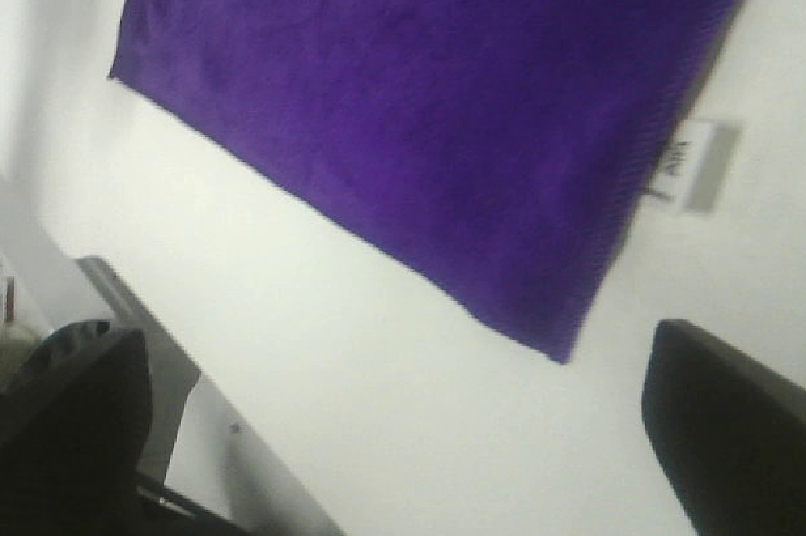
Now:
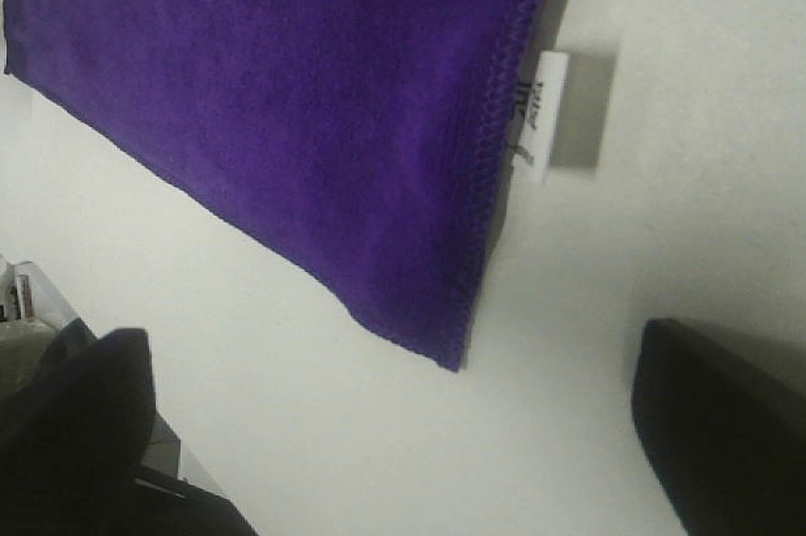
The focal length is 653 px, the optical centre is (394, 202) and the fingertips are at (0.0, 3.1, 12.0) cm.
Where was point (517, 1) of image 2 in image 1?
[670, 81]
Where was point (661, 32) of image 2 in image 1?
[780, 118]
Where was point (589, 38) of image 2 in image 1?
[722, 115]
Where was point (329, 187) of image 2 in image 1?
[461, 208]
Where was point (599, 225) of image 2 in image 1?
[713, 253]
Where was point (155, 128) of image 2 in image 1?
[281, 145]
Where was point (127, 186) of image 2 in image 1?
[237, 193]
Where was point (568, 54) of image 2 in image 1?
[712, 123]
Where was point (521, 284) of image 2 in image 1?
[636, 296]
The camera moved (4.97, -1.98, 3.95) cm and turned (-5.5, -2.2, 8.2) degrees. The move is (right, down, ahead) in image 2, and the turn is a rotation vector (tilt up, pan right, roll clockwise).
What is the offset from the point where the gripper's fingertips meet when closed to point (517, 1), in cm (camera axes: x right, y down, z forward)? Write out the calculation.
Same point in image 1: (670, 81)
Lens distortion: small
Corrected for the turn = (670, 81) rotated by (5.5, 2.2, -8.2) degrees = (682, -30)
Parallax in x = 682 − 517 = 165 px
Pixels from centre = 682 − 394 = 288 px
Depth = (focal length × move right − pixels from centre × move ahead) / parallax = (653 × 4.97 − 288 × 3.95) / 165 = (3245.41 − 1137.6) / 165 = 2107.81 / 165 = 12.8 cm
Right of the camera = (x − centre x) × depth / focal length = (517 − 394) × 12.8 / 653 = 2.4 cm
Down from the camera = (y − centre y) × depth / focal length = (1 − 202) × 12.8 / 653 = -3.9 cm
From the fingertips = (right, down, depth) − fingertips = (2.4, -3.9, 12.8) − (0.0, 3.1, 12.0) = (2.4, -7.0, 0.8) cm
Between the fingers? no
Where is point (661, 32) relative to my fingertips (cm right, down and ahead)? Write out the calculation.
Same point in image 1: (780, 118)
Lens distortion: small
Corrected for the turn = (780, 118) rotated by (5.5, 2.2, -8.2) degrees = (802, -8)
Parallax in x = 802 − 661 = 141 px
Pixels from centre = 802 − 394 = 408 px
Depth = (focal length × move right − pixels from centre × move ahead) / parallax = (653 × 4.97 − 408 × 3.95) / 141 = (3245.41 − 1611.6) / 141 = 1633.81 / 141 = 11.6 cm
Right of the camera = (x − centre x) × depth / focal length = (661 − 394) × 11.6 / 653 = 4.7 cm
Down from the camera = (y − centre y) × depth / focal length = (32 − 202) × 11.6 / 653 = -3.0 cm
From the fingertips = (right, down, depth) − fingertips = (4.7, -3.0, 11.6) − (0.0, 3.1, 12.0) = (4.7, -6.1, -0.4) cm
Between the fingers? no
